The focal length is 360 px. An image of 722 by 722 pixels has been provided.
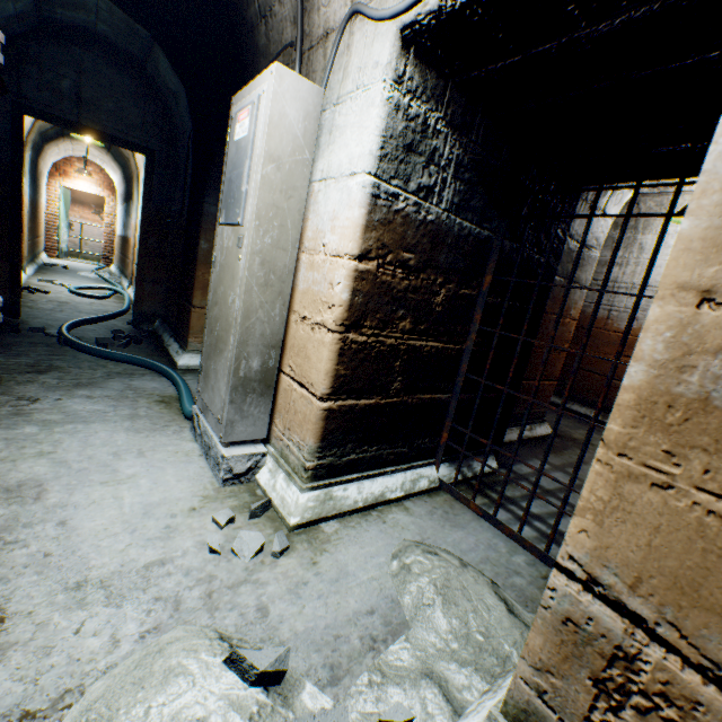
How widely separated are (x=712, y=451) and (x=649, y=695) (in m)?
0.50

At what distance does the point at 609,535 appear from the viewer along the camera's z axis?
0.77 m

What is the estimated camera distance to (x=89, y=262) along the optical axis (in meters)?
12.2

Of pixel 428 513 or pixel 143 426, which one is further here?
pixel 143 426

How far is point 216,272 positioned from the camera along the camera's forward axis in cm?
203

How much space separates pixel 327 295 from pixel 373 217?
39cm

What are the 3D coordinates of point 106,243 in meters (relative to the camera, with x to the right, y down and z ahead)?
(-8.08, -3.75, 11.47)

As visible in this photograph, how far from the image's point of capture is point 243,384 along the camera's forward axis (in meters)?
1.85

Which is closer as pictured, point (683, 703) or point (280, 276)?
point (683, 703)

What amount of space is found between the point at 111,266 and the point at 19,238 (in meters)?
9.18

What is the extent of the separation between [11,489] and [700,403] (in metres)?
2.37

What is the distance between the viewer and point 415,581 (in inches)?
57.9

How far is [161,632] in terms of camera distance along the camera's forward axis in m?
1.12

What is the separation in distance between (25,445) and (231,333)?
4.12 feet

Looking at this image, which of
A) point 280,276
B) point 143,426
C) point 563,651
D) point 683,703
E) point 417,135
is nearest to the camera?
point 683,703

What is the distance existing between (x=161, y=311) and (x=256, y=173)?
391 centimetres

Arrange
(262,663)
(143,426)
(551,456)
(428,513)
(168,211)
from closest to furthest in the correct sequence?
(262,663)
(428,513)
(143,426)
(551,456)
(168,211)

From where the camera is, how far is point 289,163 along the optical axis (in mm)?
1669

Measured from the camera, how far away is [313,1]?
1.77 metres

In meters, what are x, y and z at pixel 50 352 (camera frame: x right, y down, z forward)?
(-2.80, -0.08, 3.25)

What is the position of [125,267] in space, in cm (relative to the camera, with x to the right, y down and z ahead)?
(-571, -226, 876)

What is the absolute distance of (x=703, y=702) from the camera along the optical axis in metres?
0.65

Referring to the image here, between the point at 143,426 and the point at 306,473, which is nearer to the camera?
the point at 306,473
